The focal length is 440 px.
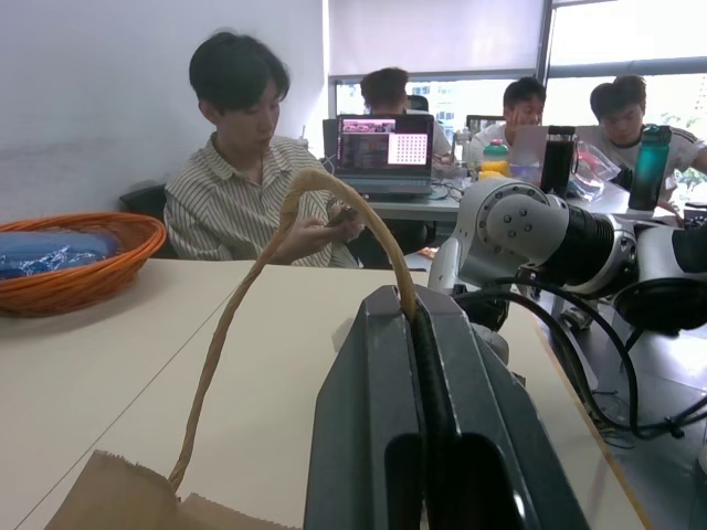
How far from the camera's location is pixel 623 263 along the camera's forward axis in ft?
1.055

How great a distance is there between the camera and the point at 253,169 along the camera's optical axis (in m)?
0.942

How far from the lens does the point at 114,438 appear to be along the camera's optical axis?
1.222 ft

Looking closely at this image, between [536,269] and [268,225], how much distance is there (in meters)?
0.709

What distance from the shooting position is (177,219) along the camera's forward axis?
928 millimetres

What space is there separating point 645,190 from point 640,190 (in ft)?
0.035

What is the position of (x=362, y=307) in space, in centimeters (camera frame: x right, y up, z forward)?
(0.2, -0.8, 8.1)

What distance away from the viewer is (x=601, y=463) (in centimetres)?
33.8

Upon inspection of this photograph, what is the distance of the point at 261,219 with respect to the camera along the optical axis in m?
0.948

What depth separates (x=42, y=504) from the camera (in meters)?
0.308

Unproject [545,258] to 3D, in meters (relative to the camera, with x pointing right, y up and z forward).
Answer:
(0.141, 0.006, 0.322)

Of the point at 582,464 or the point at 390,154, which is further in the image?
the point at 390,154

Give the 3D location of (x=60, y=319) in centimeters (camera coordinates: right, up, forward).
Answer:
(-37.4, -6.7, 54.9)

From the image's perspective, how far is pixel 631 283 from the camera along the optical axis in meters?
0.320

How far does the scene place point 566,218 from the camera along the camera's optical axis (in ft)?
1.043

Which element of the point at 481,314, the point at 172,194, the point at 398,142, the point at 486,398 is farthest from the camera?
the point at 398,142

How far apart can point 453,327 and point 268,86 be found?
90.7cm

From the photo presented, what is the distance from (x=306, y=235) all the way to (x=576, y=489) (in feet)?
2.314

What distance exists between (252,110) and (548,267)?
0.725 meters

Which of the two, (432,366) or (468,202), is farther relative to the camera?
(468,202)

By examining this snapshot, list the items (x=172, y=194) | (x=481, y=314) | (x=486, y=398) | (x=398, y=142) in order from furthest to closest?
(x=398, y=142)
(x=172, y=194)
(x=481, y=314)
(x=486, y=398)

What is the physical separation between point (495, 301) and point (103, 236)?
30.03 inches

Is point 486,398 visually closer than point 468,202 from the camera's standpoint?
Yes
